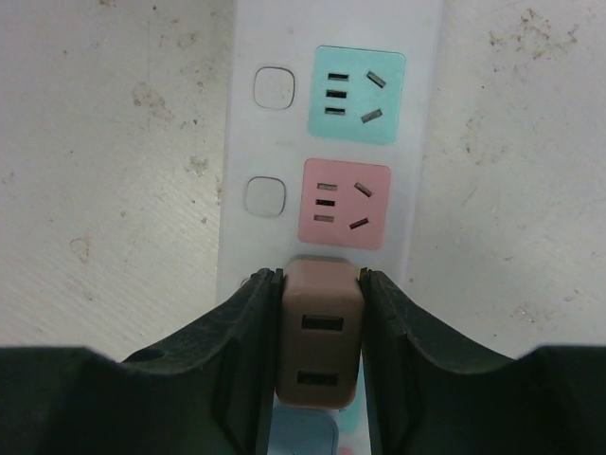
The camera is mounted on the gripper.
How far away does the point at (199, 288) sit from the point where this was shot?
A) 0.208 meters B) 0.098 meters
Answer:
A) 0.208 meters
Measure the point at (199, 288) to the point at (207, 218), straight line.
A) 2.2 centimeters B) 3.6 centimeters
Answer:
B) 3.6 centimeters
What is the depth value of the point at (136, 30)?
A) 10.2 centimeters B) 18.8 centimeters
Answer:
B) 18.8 centimeters
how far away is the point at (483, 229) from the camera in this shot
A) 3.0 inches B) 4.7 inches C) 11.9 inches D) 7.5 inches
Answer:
D) 7.5 inches
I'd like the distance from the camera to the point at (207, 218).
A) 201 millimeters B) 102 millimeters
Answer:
A) 201 millimeters
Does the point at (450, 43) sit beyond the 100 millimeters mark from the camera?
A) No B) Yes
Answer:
B) Yes
